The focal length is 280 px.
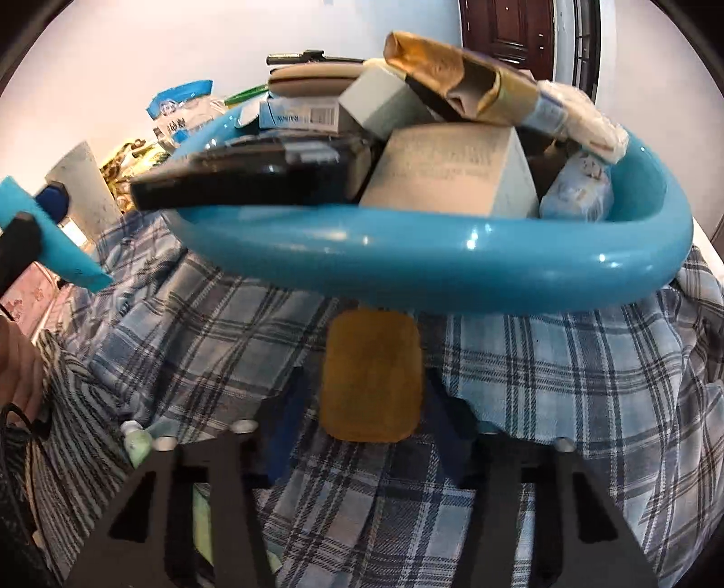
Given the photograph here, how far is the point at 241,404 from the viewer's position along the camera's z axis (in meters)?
0.133

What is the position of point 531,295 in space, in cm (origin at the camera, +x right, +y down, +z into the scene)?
(3.2, -0.1, 4.5)

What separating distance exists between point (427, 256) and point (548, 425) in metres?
0.120

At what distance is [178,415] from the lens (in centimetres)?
13.1

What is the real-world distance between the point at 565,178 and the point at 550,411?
11.4 cm

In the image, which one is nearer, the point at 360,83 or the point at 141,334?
the point at 360,83

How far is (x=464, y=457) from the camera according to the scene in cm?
6.5

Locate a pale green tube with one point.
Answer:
[140,448]

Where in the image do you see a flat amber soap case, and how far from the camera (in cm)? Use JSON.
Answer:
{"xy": [371, 385], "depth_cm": 11.1}

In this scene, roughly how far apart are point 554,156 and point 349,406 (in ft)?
0.536

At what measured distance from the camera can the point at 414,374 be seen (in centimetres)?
11.3

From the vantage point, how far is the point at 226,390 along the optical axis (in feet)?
0.454

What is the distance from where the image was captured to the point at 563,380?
115 mm

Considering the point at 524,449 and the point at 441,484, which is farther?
the point at 441,484

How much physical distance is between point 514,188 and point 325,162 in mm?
63

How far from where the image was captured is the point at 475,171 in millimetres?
76

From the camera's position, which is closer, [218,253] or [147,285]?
[218,253]

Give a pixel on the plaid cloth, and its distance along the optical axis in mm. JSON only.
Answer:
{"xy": [566, 385], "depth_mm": 113}

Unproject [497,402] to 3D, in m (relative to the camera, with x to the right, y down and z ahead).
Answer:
(0.066, 0.048, 0.116)

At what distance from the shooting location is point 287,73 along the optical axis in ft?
0.350
